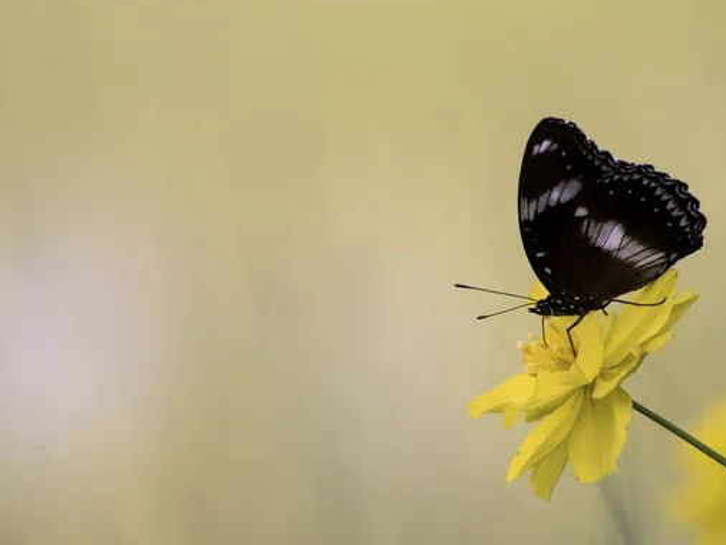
Question: How far back from the lens is the yellow flower at (583, 387) (centimetres)? No need to be exact.
Answer: 20 cm

Question: How far back from the lens is the black butterfly at (599, 221) (centimetres)? No need to be exact.
Answer: 21 cm

Question: How far back from the lens is pixel (567, 393) (centimetres)? No need to be exact.
Answer: 20 cm

Question: How far back from the lens is pixel (563, 300) (centimetres)? No need to be exact.
Answer: 22 cm

Question: How far back from the lens is pixel (626, 220) (centimetres)? No need to be exact.
Answer: 21 cm

Question: How far back from the lens is pixel (563, 217) (centimetres)? No need to be exact.
Answer: 22 cm

